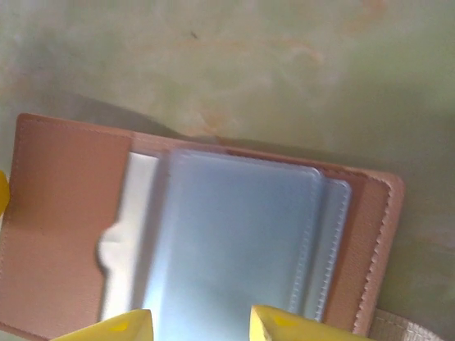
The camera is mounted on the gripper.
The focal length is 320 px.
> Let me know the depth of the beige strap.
9.4 cm
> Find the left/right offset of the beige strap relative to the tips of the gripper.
6.4 cm to the right
